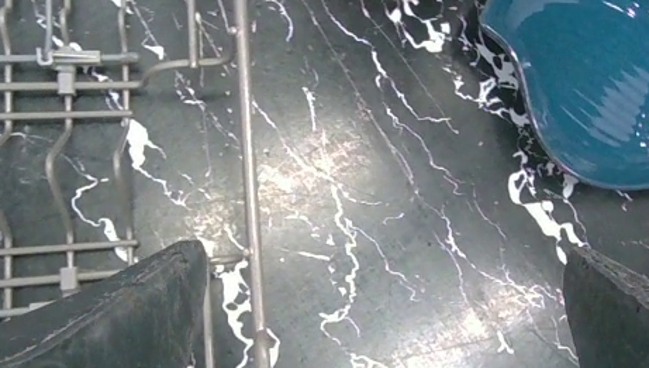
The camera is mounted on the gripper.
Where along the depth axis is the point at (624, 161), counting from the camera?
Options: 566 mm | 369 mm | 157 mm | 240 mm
369 mm

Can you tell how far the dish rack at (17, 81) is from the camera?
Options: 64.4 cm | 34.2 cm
34.2 cm

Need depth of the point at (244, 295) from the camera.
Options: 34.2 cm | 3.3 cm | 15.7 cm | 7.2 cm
34.2 cm

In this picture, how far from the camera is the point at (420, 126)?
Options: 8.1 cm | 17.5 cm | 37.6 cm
37.6 cm

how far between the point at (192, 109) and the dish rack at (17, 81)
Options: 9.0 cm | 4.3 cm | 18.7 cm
9.0 cm

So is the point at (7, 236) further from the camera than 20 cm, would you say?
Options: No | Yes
Yes

